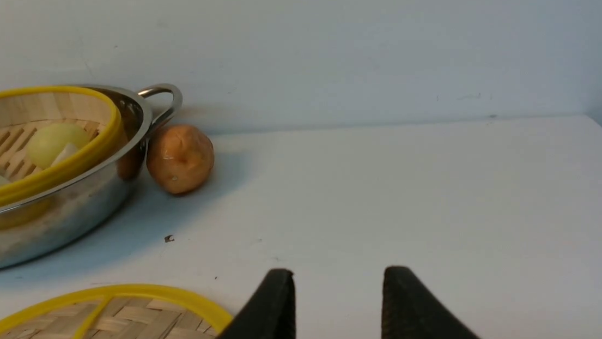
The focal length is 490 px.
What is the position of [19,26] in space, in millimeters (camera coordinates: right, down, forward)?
(-312, -159, 565)

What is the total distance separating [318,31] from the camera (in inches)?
21.54

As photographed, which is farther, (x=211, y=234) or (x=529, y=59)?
(x=529, y=59)

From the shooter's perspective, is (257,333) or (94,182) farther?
(94,182)

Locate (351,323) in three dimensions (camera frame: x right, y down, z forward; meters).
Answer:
(0.034, 0.104, 0.333)

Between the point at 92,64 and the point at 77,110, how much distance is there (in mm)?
66

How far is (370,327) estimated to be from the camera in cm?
32.9

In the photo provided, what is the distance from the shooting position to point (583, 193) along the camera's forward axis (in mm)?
439

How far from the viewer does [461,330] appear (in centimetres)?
8.5

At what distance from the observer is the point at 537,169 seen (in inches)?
18.85

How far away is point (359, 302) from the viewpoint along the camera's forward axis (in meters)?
0.350

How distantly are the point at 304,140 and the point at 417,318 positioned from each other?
1.624 feet

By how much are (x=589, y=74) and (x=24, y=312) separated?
23.33 inches

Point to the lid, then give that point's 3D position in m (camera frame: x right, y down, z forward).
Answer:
[125,325], at (-0.110, 0.098, 0.315)

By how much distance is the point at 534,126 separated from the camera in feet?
1.834

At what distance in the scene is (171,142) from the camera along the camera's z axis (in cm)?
47.1

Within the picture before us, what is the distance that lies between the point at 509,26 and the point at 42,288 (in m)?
0.510

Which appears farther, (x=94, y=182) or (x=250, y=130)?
(x=250, y=130)
